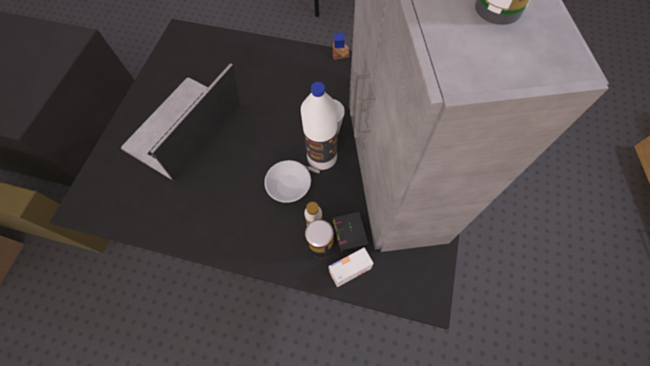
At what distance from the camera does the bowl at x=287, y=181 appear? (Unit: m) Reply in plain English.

Roughly 1.05 m.

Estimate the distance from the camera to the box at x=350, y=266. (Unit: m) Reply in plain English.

0.88 m, roughly.

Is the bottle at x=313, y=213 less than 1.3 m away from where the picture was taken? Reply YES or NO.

YES

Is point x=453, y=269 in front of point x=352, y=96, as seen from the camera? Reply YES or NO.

NO

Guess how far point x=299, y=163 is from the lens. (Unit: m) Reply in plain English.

About 1.04 m from the camera.

